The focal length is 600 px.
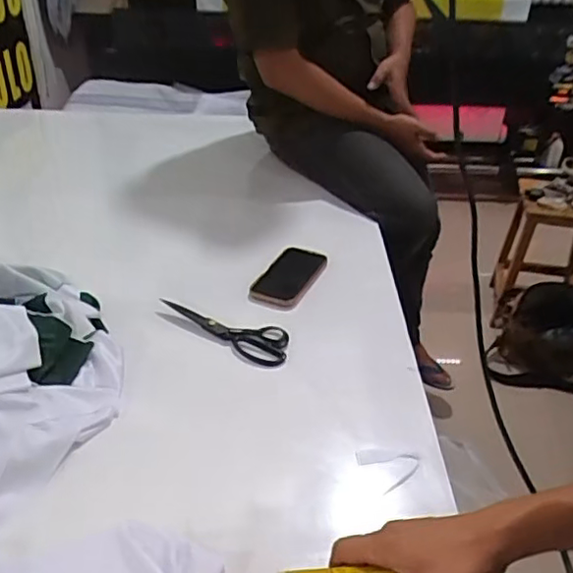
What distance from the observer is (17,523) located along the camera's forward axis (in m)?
0.626

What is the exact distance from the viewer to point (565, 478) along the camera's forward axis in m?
2.051

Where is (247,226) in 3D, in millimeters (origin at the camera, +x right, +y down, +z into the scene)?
(-83, -127, 1274)

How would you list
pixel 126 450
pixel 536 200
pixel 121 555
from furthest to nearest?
pixel 536 200 > pixel 126 450 > pixel 121 555

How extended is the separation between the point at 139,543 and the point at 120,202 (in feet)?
2.774

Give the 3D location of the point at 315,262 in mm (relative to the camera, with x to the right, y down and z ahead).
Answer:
(53, -42, 1078)

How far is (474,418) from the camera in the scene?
1.904m

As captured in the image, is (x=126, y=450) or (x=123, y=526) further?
(x=126, y=450)

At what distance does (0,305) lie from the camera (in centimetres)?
83.8

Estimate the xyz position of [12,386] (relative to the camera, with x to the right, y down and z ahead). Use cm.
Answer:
(-33.6, 12.3, 74.3)

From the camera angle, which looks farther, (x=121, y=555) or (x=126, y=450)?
(x=126, y=450)

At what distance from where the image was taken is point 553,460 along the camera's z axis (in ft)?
6.769

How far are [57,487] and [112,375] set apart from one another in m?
0.170

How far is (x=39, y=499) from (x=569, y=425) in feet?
6.223

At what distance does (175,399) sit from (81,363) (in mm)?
144

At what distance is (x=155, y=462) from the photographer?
27.95 inches

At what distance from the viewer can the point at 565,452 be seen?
2059mm

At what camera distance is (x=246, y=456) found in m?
0.724

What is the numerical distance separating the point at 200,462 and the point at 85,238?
0.973 meters

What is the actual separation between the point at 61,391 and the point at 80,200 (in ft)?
2.804

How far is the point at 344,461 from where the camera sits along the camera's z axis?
72.2cm

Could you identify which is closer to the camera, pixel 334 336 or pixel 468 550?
pixel 468 550

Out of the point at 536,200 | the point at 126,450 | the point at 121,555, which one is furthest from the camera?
the point at 536,200
